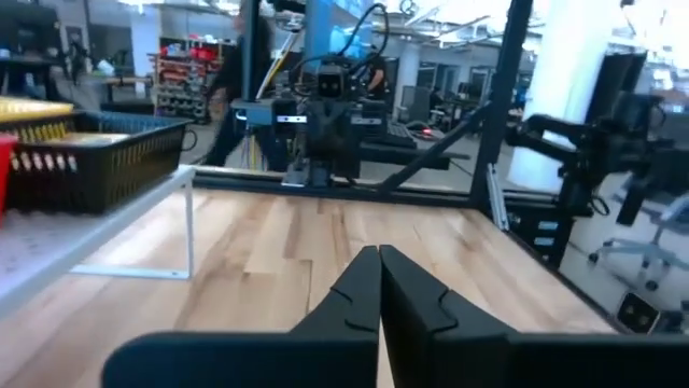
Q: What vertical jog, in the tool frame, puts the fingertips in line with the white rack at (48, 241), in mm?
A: For the arm to point straight at the white rack at (48, 241), its up/down shift in the gripper's frame is 39 mm down.
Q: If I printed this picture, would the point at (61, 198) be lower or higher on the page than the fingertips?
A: The point at (61, 198) is higher in the picture.
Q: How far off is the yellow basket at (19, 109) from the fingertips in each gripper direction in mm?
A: The yellow basket at (19, 109) is 292 mm to the left, 25 mm up and 207 mm forward.
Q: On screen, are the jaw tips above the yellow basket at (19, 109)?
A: No.
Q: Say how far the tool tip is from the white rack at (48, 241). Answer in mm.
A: The white rack is 210 mm away.
